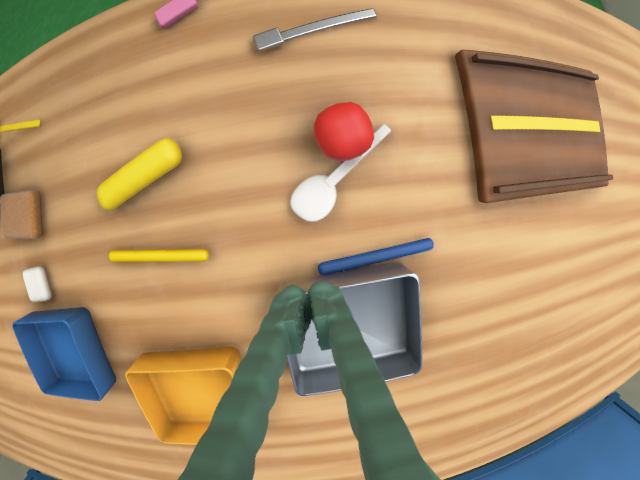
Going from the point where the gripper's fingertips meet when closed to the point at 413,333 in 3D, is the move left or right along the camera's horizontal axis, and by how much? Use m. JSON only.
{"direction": "right", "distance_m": 0.108}

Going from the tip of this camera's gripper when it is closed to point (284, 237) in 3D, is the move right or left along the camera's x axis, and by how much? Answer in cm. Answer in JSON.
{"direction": "left", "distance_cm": 3.1}

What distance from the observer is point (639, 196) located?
343mm

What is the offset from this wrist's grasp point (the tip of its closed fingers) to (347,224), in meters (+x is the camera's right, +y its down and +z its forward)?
(0.035, -0.053, 0.149)

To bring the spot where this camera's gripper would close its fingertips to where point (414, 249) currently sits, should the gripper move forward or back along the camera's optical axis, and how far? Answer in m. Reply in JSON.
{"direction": "forward", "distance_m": 0.146}

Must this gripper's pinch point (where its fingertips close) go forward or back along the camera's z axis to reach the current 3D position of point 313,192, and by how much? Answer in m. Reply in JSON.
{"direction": "forward", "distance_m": 0.129}

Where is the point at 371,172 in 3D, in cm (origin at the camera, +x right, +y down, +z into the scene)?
(5.4, -7.0, 31.1)

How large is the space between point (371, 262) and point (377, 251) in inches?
0.52

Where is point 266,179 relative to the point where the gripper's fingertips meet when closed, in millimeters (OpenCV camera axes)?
(-49, -98, 136)

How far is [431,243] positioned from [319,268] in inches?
4.87

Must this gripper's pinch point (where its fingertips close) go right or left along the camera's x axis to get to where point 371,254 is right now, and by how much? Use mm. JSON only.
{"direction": "right", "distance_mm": 59}

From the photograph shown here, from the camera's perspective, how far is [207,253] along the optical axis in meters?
0.306

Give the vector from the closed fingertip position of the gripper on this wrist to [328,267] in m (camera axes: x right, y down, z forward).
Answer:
(0.015, -0.009, 0.144)

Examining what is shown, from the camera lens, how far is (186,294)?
0.322 meters

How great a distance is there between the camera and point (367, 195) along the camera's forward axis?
1.033 ft

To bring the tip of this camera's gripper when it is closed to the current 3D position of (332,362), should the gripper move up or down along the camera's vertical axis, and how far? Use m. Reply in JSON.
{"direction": "down", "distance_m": 0.109}

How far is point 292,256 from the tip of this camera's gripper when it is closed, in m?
0.155

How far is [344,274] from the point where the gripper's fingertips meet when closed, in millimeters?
145

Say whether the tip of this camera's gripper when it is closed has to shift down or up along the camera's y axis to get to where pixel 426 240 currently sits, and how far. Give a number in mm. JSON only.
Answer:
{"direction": "up", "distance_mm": 36}
